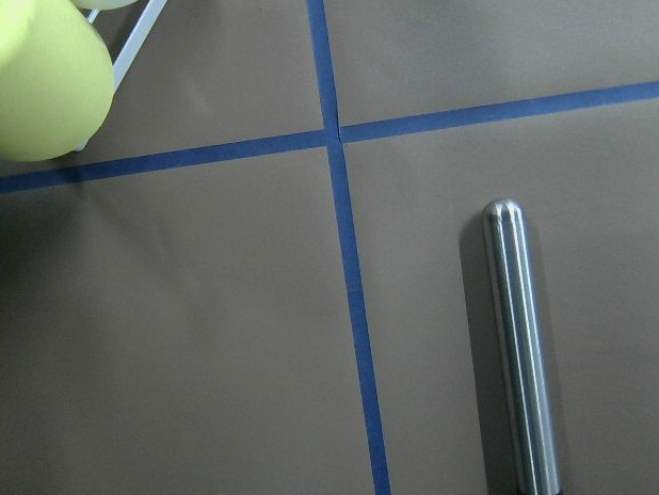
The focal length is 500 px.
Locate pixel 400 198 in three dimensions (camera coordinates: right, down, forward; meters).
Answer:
(0.043, -0.029, 0.298)

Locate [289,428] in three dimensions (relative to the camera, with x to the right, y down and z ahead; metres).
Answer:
(-0.025, 0.113, 0.310)

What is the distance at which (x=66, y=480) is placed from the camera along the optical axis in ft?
1.035

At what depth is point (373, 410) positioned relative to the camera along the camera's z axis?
12.13 inches

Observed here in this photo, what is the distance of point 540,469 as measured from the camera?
288mm

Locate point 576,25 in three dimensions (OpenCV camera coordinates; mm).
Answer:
(143, -129, 288)

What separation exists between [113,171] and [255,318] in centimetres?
12.4

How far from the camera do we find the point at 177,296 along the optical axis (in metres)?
0.305

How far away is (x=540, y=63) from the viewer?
0.290 metres

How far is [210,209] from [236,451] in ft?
0.501

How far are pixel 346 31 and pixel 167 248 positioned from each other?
167mm

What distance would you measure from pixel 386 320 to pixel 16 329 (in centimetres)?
23.1

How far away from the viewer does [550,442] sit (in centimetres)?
29.0

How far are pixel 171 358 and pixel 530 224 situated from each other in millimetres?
234

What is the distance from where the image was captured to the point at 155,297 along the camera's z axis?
306mm

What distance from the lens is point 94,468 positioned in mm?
315

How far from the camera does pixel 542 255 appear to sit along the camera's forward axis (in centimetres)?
29.9

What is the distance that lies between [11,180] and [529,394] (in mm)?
335
